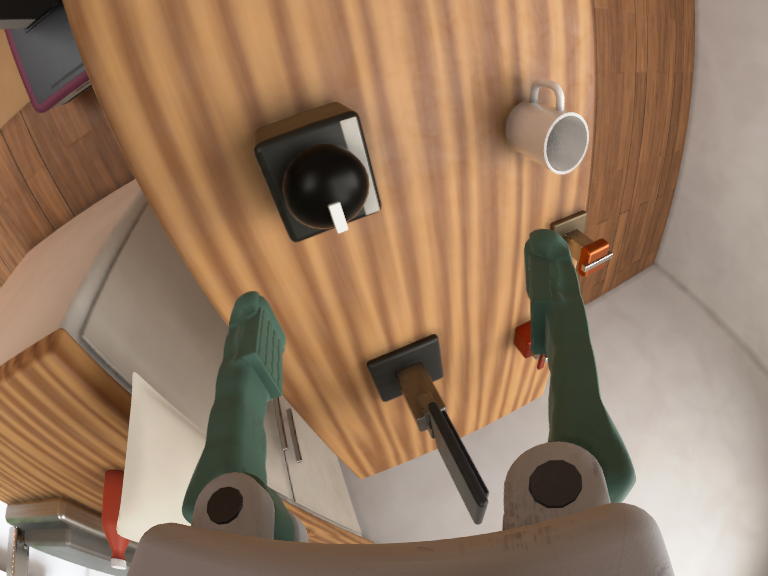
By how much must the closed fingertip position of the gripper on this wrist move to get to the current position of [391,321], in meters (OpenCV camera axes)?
(0.008, 0.054, 0.439)

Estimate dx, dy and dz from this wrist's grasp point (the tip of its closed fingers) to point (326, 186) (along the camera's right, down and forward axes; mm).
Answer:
(-50, -82, 133)

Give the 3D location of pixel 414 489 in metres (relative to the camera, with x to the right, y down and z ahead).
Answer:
(0.184, 1.213, 1.857)

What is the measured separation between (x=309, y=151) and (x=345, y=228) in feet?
0.24

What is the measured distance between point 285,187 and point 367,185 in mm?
71

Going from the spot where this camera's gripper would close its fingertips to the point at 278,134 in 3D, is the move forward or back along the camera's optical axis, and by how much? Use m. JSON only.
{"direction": "forward", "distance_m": 0.140}

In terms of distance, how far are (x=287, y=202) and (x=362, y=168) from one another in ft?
0.23

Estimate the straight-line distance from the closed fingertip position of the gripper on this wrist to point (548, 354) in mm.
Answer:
65

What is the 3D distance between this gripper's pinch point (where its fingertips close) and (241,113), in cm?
29.9

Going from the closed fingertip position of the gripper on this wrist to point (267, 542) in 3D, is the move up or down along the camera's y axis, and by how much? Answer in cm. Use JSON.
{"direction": "down", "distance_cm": 3.8}

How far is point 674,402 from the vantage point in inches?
68.55

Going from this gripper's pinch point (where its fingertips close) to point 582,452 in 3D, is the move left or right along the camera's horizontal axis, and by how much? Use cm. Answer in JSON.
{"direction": "right", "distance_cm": 3.1}

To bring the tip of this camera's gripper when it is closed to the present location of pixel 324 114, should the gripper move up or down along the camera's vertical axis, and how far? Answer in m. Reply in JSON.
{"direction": "up", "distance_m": 0.162}

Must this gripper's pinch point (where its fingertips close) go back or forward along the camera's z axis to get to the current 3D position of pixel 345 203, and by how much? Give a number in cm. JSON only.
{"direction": "forward", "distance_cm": 14.8}

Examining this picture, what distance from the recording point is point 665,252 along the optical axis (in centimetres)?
247.9

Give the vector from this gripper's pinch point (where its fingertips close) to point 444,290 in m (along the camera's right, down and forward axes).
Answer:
(0.096, 0.003, 0.437)

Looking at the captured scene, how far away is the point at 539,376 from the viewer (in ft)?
3.05

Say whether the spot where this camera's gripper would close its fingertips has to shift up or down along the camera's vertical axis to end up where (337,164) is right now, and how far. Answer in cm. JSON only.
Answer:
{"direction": "up", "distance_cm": 10.1}

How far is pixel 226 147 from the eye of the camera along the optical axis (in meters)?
0.33

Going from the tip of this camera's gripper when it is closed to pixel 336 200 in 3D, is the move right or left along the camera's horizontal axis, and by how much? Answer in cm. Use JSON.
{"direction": "left", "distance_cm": 4.3}
